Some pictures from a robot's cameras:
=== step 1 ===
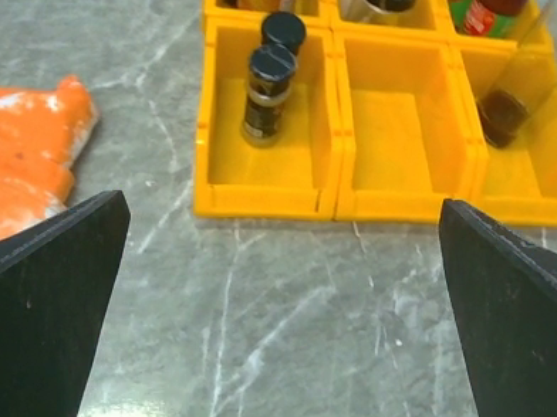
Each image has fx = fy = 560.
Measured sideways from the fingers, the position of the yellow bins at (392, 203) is 8.1 centimeters right.
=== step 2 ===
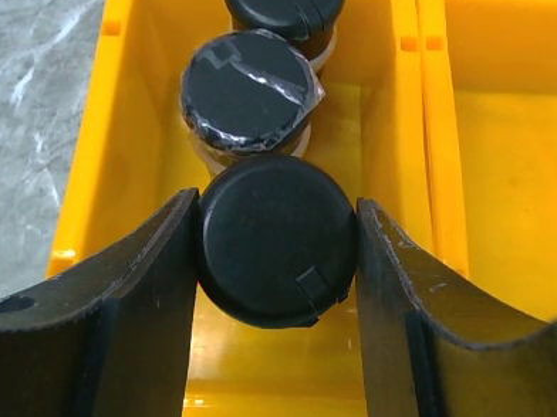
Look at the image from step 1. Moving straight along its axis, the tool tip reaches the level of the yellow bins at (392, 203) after 19.0 centimeters.
